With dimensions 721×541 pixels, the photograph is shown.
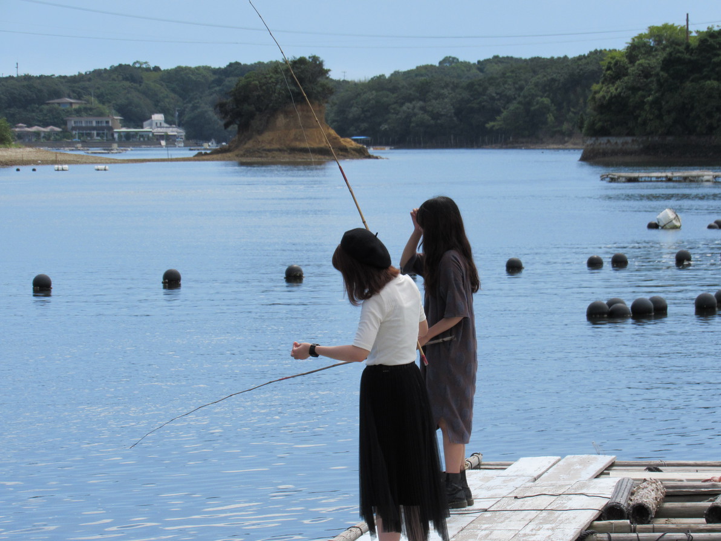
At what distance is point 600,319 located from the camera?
65.3 feet

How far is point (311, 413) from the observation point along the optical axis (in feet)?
41.6

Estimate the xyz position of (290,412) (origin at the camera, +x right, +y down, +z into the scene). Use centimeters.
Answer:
(-99, 201, 1282)

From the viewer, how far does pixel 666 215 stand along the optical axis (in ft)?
134

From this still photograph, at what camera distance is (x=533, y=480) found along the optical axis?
698 cm

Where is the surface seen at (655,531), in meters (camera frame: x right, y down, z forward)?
(1.93, 1.71, 5.93)

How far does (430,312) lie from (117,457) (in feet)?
19.1

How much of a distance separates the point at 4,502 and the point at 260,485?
2.62m

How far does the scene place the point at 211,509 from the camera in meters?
8.95

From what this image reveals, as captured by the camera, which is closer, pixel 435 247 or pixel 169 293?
pixel 435 247

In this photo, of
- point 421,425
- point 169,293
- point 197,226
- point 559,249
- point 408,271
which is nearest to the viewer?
point 421,425

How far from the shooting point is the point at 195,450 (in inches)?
434

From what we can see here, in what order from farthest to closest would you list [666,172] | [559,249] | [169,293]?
1. [666,172]
2. [559,249]
3. [169,293]

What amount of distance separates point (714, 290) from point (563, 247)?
1186 centimetres

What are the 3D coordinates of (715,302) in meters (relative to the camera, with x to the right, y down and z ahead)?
(8.05, 0.73, 20.53)

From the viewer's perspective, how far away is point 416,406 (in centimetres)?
550

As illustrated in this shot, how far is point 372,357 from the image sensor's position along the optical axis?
18.1 ft

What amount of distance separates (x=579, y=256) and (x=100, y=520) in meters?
25.9

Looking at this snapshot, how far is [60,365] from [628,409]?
385 inches

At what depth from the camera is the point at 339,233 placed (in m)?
43.3

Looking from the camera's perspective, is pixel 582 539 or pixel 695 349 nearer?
pixel 582 539

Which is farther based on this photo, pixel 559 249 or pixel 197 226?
pixel 197 226

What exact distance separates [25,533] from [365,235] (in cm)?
523
